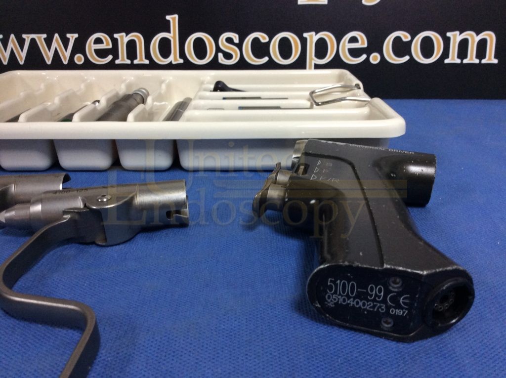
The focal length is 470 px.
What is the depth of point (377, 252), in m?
0.196
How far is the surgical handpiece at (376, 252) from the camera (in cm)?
21.1
